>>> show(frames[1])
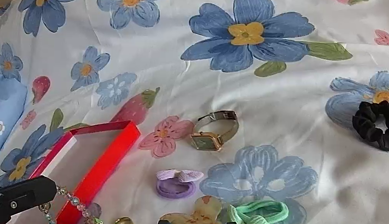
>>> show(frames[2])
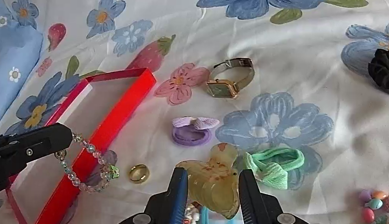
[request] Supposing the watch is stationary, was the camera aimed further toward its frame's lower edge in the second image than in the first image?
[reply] Yes
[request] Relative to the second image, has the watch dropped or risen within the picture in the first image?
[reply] Dropped
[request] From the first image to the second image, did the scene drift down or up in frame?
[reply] Up
